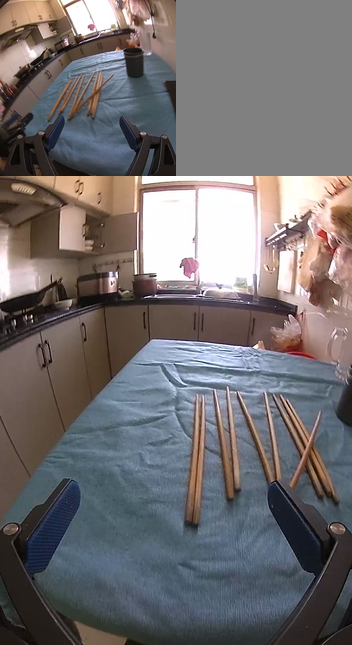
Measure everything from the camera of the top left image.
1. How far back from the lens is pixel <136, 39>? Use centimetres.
Maybe 93.0 centimetres.
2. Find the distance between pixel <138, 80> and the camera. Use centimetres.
Maybe 26.2 centimetres.
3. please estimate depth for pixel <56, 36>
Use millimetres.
Around 1924 millimetres.
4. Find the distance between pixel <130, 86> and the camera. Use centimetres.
I'd estimate 25.5 centimetres.
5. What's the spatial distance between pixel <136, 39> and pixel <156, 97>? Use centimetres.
About 118.8 centimetres apart.
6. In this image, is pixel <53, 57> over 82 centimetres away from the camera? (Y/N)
Y.
